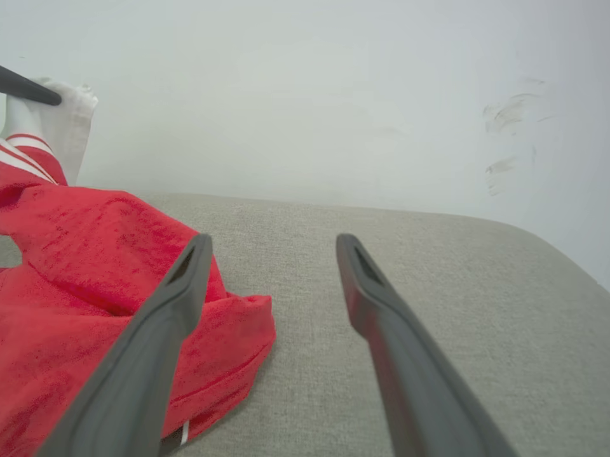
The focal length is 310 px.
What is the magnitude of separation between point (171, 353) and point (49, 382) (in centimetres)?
10.0

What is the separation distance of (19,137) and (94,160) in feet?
1.40

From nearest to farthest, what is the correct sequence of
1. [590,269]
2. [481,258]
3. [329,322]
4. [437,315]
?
[329,322], [437,315], [481,258], [590,269]

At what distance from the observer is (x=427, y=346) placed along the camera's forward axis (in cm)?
6.8

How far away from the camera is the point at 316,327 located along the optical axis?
23.0cm

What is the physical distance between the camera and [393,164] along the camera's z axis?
22.96 inches

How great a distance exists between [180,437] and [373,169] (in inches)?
20.52

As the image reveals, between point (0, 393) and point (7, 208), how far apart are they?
11.5 cm

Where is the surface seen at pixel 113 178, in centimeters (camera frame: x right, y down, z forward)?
(-38.7, -10.3, 58.4)

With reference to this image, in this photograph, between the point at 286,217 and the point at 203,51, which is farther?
the point at 203,51

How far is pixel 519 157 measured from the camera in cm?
58.1

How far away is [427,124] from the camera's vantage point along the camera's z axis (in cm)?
54.9

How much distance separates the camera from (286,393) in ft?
0.61

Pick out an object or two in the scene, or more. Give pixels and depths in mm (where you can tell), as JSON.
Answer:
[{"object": "pale wall", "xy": [311, 95], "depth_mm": 521}, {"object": "garment", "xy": [75, 278]}]

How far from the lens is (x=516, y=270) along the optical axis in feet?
1.11

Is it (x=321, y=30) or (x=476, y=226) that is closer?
(x=476, y=226)

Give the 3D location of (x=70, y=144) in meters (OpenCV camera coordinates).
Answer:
(-0.210, -0.076, 0.252)

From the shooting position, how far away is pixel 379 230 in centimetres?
37.4
